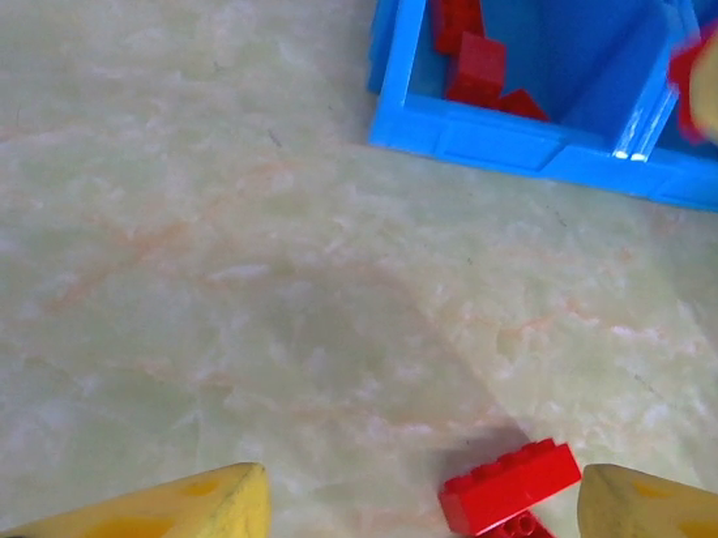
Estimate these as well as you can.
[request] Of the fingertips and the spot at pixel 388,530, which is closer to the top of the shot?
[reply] the fingertips
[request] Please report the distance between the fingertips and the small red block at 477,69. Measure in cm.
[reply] 29.1
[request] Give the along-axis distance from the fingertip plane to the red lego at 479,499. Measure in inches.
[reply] 3.6
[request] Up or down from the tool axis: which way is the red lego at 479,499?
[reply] down
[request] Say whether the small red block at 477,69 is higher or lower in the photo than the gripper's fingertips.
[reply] higher
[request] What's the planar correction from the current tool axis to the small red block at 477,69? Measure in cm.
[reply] 3.1 right, 4.0 up
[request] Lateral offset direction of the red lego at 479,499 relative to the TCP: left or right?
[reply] right
